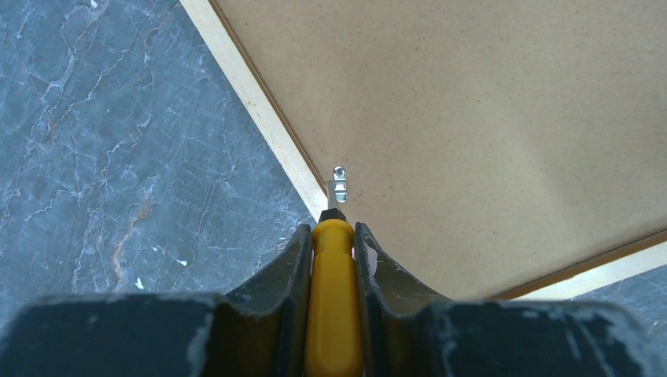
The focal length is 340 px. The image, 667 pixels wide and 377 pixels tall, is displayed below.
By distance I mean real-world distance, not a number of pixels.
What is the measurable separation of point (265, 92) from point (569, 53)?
171mm

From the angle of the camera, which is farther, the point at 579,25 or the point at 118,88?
the point at 118,88

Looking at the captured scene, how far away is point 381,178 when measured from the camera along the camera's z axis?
0.214 metres

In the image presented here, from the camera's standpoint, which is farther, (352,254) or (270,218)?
(270,218)

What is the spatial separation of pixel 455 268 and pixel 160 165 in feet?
0.711

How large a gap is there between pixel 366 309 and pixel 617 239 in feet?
0.687

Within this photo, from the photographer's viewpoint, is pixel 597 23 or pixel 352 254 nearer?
pixel 352 254

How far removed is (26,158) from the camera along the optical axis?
0.836 ft

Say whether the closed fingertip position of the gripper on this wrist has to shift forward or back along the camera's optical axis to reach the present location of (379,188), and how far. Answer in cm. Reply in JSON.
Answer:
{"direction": "forward", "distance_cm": 6.7}

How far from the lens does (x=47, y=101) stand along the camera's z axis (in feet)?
0.784

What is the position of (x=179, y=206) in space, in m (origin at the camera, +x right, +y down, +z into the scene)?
(-0.118, 0.013, 0.250)

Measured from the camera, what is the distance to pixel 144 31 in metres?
0.216

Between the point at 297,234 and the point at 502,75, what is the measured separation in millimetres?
147

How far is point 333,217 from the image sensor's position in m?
0.139

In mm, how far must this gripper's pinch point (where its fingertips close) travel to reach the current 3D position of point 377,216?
77

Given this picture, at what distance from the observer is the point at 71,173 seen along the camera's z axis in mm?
254

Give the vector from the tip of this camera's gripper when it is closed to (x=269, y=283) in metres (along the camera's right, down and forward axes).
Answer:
(-0.015, 0.005, -0.065)

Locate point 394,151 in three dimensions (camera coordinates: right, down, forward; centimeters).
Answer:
(3.4, -2.3, 20.9)

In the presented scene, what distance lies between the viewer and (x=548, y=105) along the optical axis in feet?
0.622

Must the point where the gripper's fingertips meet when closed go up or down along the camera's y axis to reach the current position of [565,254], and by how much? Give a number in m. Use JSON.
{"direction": "down", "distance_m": 0.022}

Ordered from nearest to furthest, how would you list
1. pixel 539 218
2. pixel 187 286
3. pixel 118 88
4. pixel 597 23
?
pixel 597 23, pixel 539 218, pixel 118 88, pixel 187 286

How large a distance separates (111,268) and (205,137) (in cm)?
14.5

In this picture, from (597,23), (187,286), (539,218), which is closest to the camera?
(597,23)

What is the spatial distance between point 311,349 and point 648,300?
0.843 ft

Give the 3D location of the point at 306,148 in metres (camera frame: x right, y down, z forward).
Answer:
(-0.021, -0.026, 0.215)

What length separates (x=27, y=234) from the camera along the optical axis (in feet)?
0.904

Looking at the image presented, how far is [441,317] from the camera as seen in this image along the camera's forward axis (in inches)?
1.34
